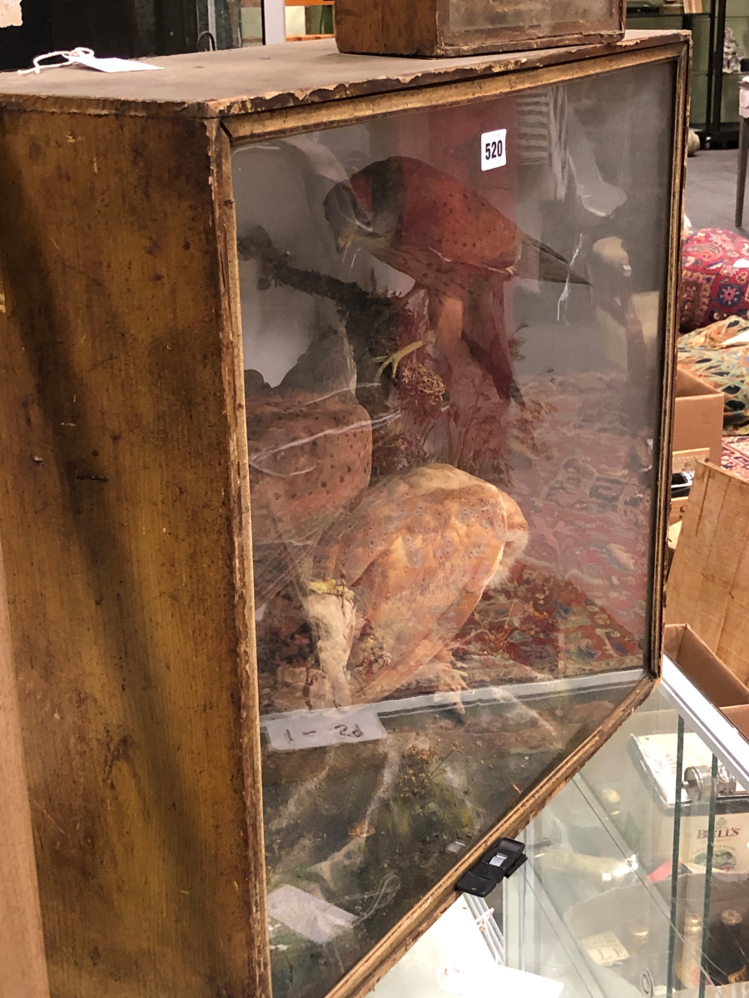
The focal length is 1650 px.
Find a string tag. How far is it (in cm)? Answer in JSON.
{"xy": [86, 61], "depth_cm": 135.6}
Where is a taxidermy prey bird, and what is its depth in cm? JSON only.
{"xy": [443, 254], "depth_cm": 142.8}
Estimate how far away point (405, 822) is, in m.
1.519
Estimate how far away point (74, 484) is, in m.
1.251
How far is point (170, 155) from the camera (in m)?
1.138
